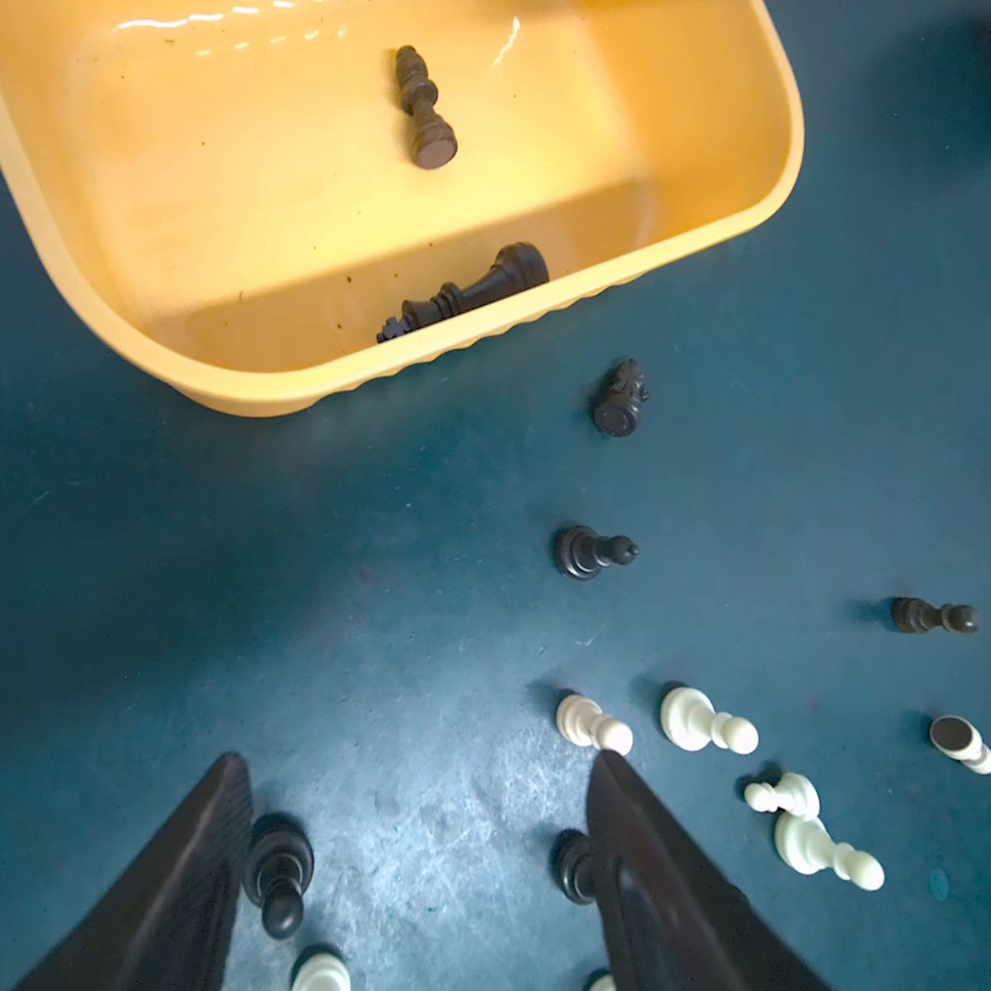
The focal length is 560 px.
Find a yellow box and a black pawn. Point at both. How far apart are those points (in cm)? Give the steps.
Yellow box: pixel (233, 211), depth ≈ 19.2 cm
Black pawn: pixel (585, 552), depth ≈ 20.3 cm
Gap across the image ≈ 16.7 cm
Depth gap = 20.3 − 19.2 = 1.1 cm
Distance = √(gap across the image² + depth gap²) = √(16.7² + 1.1²) = 16.7 cm
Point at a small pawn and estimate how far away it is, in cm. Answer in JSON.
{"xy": [695, 727], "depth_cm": 20.4}
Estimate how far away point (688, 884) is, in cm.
6.7
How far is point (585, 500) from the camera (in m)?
0.217
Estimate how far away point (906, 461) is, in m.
0.269
